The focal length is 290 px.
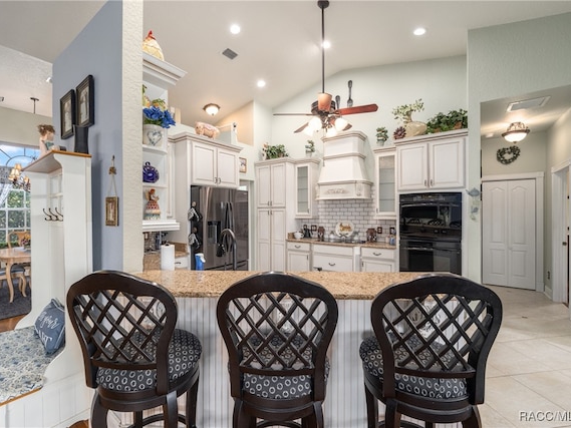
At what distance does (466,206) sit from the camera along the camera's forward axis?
3.56m

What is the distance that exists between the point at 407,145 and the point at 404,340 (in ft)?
11.3

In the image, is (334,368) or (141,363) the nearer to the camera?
(141,363)

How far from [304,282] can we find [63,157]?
1766mm

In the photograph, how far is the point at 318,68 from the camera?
187 inches

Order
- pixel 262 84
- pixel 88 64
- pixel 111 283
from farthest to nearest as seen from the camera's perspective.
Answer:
1. pixel 262 84
2. pixel 88 64
3. pixel 111 283

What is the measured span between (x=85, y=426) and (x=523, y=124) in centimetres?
572

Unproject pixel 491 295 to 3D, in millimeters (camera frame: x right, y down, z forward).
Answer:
(708, 281, 1037)

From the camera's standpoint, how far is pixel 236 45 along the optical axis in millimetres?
3897

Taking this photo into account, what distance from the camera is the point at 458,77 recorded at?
13.8 feet

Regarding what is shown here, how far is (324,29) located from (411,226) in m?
2.79

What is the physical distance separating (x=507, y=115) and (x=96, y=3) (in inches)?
194

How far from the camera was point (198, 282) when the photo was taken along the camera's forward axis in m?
1.56

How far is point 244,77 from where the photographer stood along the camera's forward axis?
182 inches

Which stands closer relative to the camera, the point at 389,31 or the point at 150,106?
the point at 150,106

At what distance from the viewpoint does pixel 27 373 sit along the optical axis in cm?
177

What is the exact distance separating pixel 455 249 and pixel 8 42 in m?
5.52

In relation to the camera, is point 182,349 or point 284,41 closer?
point 182,349

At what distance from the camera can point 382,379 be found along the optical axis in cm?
118

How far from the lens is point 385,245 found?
4356 millimetres

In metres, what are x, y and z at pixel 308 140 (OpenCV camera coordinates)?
(0.41, -1.34, 5.33)

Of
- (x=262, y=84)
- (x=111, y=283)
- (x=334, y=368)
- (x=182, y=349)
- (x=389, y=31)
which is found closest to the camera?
(x=111, y=283)

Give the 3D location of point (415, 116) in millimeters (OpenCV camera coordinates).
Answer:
(1964, -1476, 4494)
